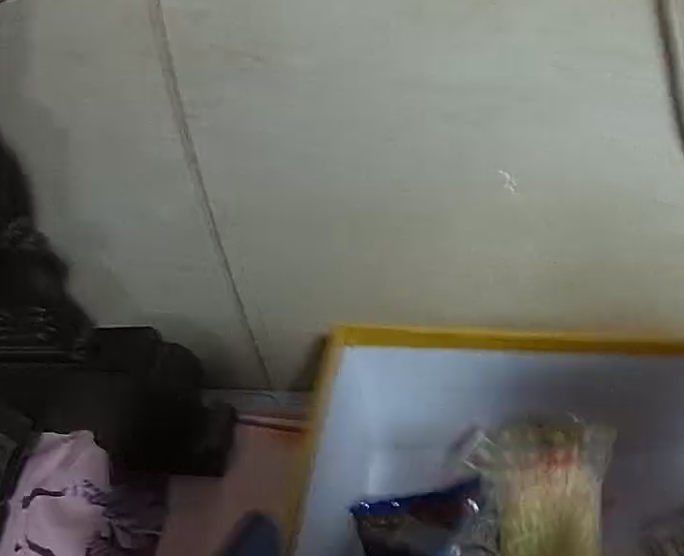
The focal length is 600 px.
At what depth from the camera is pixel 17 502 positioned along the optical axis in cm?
40.0

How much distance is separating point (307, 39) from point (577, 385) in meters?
0.238

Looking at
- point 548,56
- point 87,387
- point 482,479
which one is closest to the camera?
point 548,56

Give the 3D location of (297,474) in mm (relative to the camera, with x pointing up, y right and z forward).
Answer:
(-89, -23, 265)

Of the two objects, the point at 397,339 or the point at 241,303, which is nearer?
the point at 397,339

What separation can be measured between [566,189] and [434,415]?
157 mm

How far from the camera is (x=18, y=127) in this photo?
1.127 ft

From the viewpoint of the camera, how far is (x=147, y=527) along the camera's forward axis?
38.1 cm

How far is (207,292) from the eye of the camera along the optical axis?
40.9 centimetres

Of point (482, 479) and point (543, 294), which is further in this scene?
point (543, 294)

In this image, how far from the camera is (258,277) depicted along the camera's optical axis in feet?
1.290

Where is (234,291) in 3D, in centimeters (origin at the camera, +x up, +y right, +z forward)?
(-0.8, -7.4, 40.5)

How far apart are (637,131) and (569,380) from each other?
0.470ft

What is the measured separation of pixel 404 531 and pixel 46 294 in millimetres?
247

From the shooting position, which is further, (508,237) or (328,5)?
(508,237)

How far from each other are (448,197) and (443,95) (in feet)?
0.205

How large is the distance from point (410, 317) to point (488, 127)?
145 millimetres

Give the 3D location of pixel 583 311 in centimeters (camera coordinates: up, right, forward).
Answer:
(-2.0, 15.6, 36.4)

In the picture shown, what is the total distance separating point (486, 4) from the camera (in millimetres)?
256

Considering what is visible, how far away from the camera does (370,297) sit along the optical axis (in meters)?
0.388

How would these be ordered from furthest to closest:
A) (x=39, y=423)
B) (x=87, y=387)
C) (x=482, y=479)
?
(x=39, y=423)
(x=87, y=387)
(x=482, y=479)

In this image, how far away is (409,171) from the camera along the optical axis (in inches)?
12.75

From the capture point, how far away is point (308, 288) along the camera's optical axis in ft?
1.285
